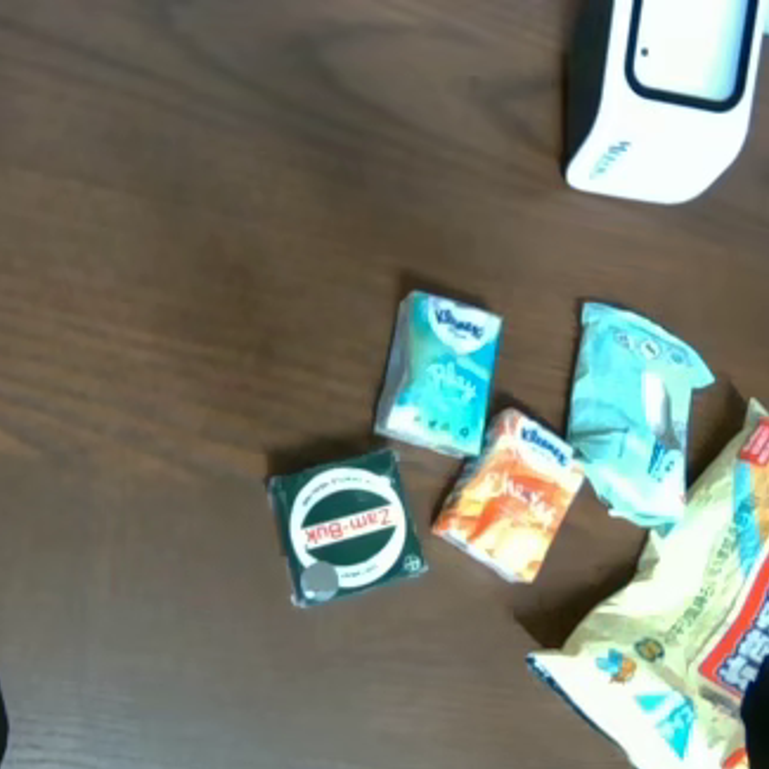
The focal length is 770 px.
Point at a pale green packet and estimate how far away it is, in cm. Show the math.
Location: (642, 370)
Opposite edges: (570, 403), (688, 430)
Size in pixels = sqrt((688 - 570)^2 + (430 - 403)^2) = 121 px
Physical size: about 6.3 cm
Depth = focal length * physical size / size in pixels = 770 * 6.3 / 121 = 40.1 cm
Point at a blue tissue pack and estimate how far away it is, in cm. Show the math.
Location: (438, 377)
Opposite edges: (425, 445), (456, 304)
Size in pixels = sqrt((456 - 425)^2 + (445 - 304)^2) = 144 px
Physical size: about 7.4 cm
Depth = focal length * physical size / size in pixels = 770 * 7.4 / 144 = 39.6 cm
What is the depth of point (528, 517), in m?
0.375
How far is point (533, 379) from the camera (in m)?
0.428
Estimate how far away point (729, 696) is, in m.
0.354
